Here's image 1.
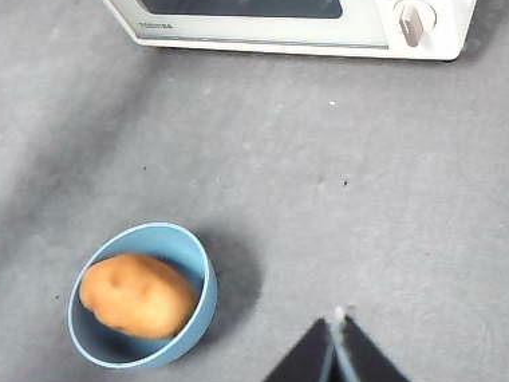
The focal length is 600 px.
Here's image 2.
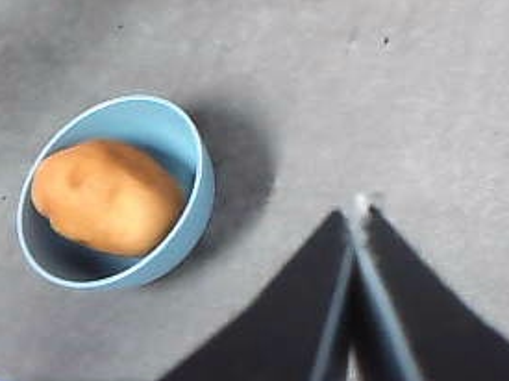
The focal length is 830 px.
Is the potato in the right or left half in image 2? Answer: left
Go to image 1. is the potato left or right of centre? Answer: left
